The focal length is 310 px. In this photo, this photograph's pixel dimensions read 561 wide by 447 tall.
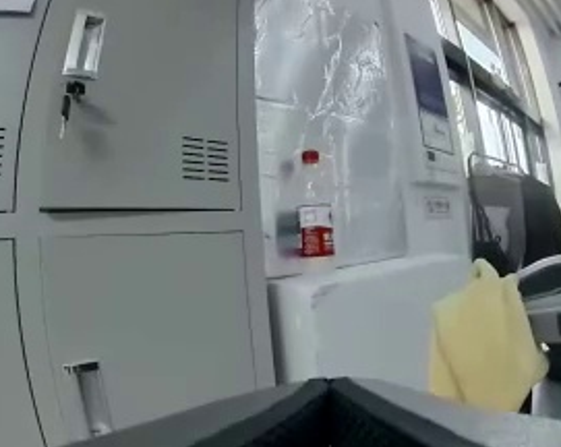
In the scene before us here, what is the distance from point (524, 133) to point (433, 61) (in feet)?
9.116

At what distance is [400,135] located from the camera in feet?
4.485

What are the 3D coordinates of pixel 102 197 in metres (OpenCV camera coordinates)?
(-0.219, -0.032, 0.365)

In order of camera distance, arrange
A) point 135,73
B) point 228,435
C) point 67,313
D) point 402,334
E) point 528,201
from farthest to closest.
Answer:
point 528,201
point 402,334
point 135,73
point 67,313
point 228,435

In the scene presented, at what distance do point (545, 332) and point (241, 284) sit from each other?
0.371 meters

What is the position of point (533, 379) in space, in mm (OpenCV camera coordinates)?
(174, 111, 163)

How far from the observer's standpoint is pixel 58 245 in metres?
0.341

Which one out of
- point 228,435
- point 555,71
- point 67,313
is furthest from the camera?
point 555,71

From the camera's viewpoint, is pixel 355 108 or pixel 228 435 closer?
pixel 228 435

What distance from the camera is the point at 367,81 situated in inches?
29.54

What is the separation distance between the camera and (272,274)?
0.563 meters

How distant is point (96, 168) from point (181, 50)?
8.49 inches

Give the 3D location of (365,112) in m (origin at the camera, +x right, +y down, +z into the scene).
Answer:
(0.206, -0.277, 0.733)

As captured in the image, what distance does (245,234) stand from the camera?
461 millimetres

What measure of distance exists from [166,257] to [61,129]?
0.683 ft

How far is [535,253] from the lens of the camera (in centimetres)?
148.7

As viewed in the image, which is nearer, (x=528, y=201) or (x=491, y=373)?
(x=491, y=373)

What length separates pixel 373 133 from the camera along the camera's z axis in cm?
73.8

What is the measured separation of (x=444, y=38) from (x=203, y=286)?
2.949 metres

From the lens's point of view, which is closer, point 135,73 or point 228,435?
point 228,435

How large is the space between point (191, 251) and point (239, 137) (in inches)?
7.31

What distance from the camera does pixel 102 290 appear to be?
35.9cm

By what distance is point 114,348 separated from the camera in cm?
35.7
